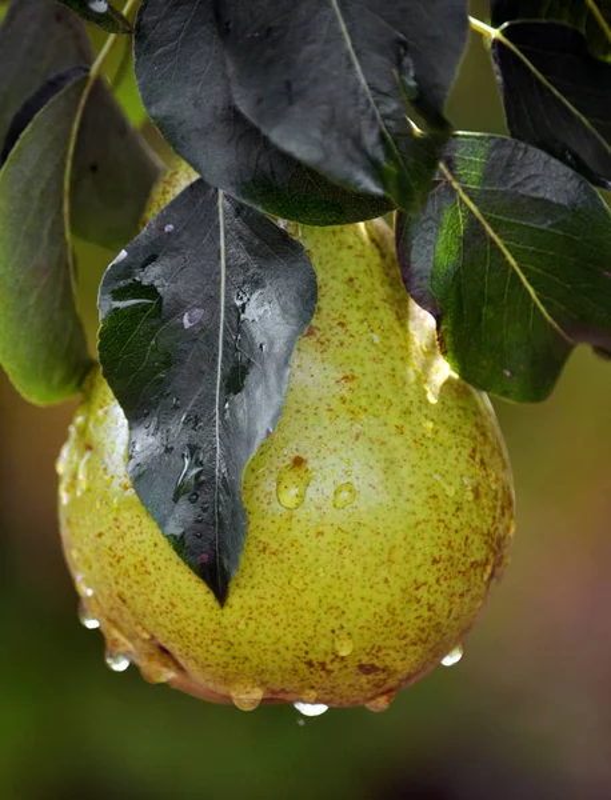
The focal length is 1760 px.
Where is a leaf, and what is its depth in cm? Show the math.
Position in the image: (203, 364)
Edges: (211, 188), (219, 600)
Apparent span = √((219 - 211)² + (600 - 188)²) = 412 px
Physical span ≈ 6.4 cm
Depth = focal length × physical span / apparent span = 1760 × 6.4 / 412 = 27.3 cm
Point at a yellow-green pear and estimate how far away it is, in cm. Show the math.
Position in the image: (315, 512)
Edges: (151, 680), (447, 368)
Apparent span = √((447 - 151)² + (680 - 368)²) = 430 px
Physical span ≈ 7.3 cm
Depth = focal length × physical span / apparent span = 1760 × 7.3 / 430 = 29.9 cm
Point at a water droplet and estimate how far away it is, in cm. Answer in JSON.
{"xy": [188, 472], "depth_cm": 26.6}
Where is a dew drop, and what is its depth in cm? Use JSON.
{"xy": [294, 483], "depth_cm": 28.9}
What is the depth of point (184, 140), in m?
0.260
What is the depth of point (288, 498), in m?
0.288
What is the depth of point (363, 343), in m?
0.302
